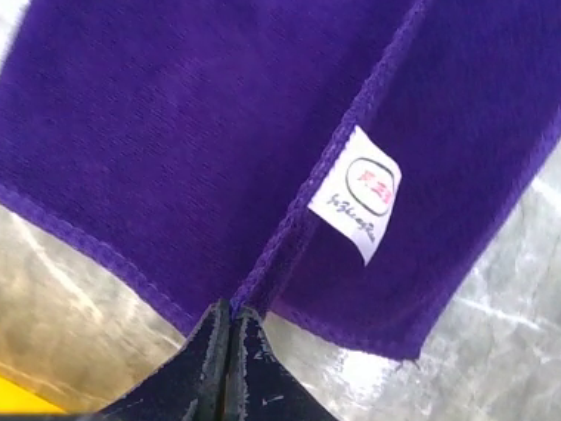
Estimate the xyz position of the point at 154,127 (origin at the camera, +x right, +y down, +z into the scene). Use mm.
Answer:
(-40, -26, 185)

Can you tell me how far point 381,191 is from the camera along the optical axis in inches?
6.48

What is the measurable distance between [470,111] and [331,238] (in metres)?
0.058

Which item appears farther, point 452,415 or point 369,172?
point 452,415

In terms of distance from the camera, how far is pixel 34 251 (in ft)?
0.645

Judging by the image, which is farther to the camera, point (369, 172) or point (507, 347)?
point (507, 347)

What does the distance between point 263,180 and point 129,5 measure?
0.222 feet

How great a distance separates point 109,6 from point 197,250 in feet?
0.264

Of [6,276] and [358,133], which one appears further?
[6,276]

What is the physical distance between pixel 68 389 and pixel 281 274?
0.095 m

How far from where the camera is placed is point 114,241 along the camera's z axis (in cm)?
19.2

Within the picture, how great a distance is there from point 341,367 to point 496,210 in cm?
7.3

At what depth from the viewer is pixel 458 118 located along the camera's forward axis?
182 mm

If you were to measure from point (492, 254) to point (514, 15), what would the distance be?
0.074m

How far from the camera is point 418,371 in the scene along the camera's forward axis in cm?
19.9

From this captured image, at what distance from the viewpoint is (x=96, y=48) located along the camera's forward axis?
0.598ft

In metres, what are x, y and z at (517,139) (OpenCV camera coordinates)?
(0.073, -0.022, 0.183)

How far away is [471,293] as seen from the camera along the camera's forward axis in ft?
0.637

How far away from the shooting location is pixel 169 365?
0.101 metres

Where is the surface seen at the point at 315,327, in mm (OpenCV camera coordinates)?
(12, 39, 193)

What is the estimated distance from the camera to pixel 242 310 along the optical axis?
142 millimetres
